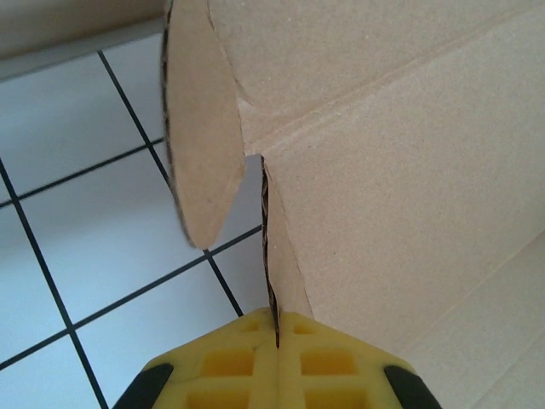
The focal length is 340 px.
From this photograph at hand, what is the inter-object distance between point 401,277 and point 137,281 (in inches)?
6.76

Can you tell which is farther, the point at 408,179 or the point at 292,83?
the point at 408,179

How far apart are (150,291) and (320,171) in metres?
0.166

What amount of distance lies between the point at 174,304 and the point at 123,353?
0.141ft

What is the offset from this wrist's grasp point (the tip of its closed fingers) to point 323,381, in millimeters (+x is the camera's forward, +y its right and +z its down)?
(-34, 8, -3)

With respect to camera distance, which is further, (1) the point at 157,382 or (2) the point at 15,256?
(2) the point at 15,256

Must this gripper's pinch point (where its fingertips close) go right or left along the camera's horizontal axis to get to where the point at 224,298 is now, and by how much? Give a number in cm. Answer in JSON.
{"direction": "left", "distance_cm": 3.4}

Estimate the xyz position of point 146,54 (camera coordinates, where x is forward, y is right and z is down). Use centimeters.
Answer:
(29.0, -10.8, -13.2)

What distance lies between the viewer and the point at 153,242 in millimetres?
243

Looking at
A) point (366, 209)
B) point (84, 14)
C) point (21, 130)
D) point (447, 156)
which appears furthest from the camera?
point (84, 14)

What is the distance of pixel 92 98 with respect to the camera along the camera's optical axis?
26.9cm

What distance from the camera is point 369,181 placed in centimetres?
14.0

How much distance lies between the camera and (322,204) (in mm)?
127

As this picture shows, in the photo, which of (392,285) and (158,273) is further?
(158,273)

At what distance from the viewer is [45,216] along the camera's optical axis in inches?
9.30

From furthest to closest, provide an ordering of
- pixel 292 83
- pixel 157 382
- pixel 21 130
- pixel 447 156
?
pixel 21 130 > pixel 447 156 > pixel 292 83 > pixel 157 382

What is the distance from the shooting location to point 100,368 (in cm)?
21.3

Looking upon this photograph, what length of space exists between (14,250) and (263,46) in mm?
229

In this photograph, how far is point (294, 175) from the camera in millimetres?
115

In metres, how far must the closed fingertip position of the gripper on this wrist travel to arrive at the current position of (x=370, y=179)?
0.076

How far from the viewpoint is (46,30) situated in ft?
0.898

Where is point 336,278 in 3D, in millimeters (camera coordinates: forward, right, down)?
(147, 29, 31)

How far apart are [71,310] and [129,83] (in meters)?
0.181

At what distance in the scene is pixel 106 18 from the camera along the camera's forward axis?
0.290m

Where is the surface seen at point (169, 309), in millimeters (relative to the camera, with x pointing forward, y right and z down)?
(231, -70, 71)

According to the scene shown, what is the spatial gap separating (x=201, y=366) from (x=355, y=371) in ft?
0.099

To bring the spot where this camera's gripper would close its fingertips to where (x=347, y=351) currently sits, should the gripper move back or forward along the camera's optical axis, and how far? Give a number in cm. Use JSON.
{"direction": "back", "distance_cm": 2.3}
